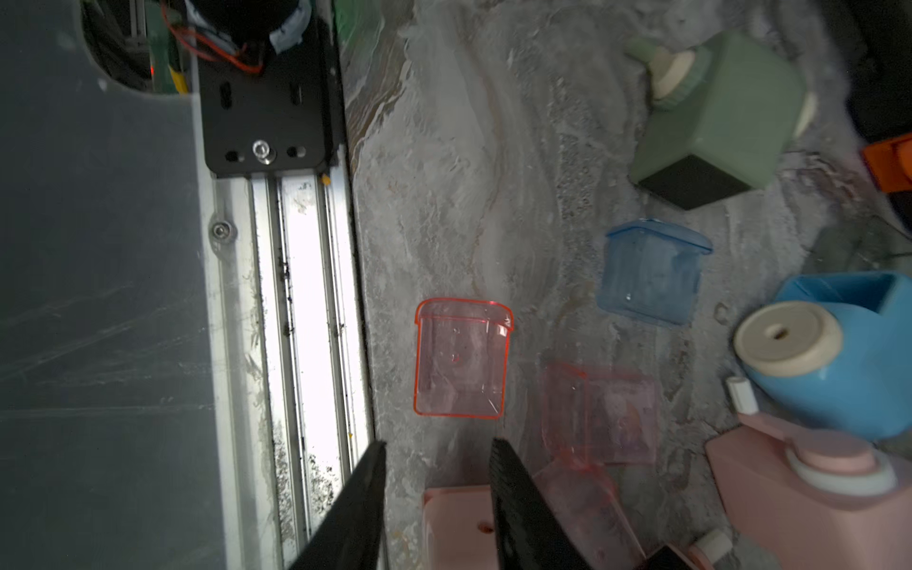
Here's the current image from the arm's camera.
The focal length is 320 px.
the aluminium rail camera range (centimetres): 19.5
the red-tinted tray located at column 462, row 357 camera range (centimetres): 20.5
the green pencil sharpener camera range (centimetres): 17.4
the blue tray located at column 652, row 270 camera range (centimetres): 19.9
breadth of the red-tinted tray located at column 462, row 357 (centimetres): 6.0
